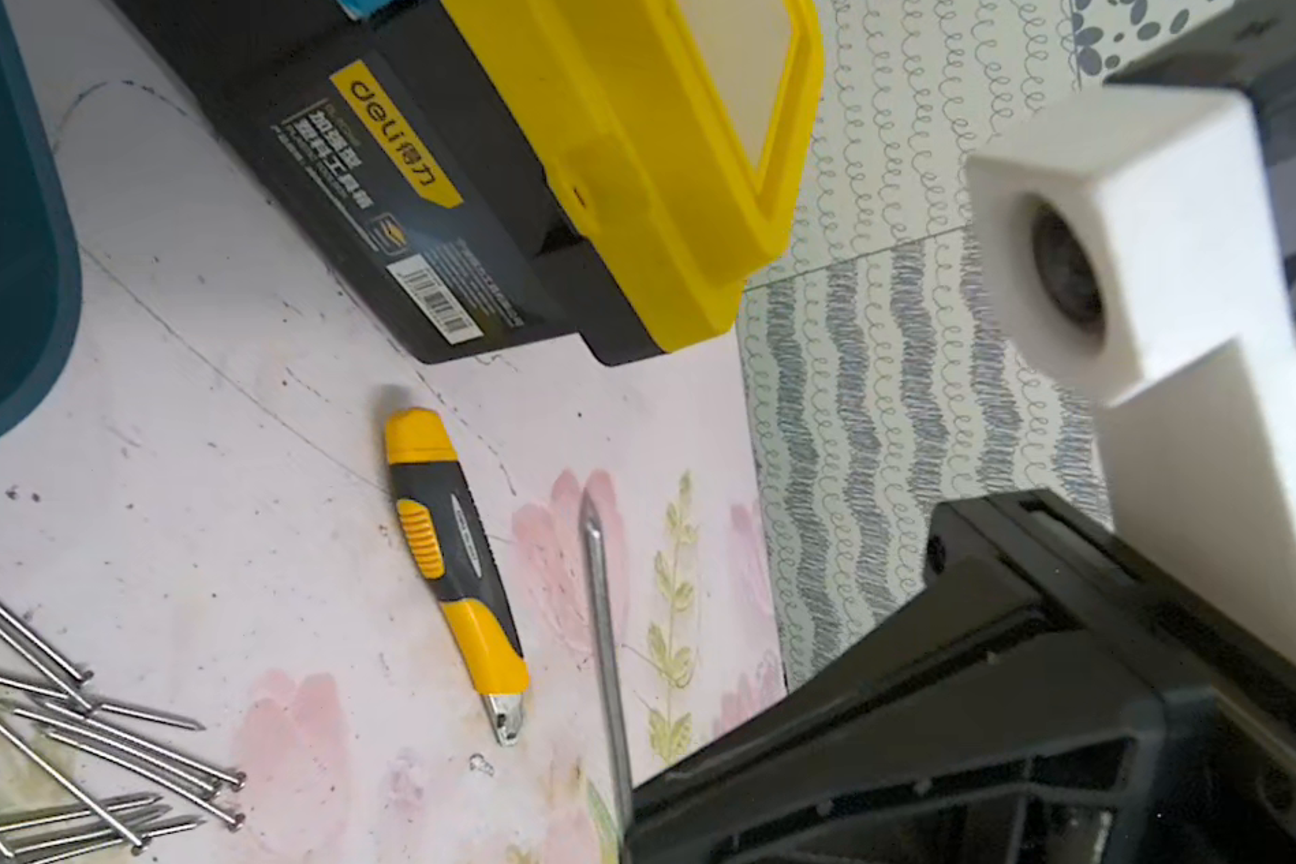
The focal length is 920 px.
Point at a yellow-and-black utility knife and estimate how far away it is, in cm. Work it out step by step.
Pixel: (439, 519)
Edges: (400, 412), (517, 733)
Size in pixels = √((517 - 400)² + (733 - 412)²) = 342 px
Actual size ≈ 15.6 cm
Distance from the camera = focal length × actual size / size in pixels = 920 × 15.6 / 342 = 42.0 cm
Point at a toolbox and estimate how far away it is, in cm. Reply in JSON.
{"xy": [529, 122], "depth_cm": 28.5}
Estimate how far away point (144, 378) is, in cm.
31.2
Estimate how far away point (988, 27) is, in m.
0.684
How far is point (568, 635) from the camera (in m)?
0.504
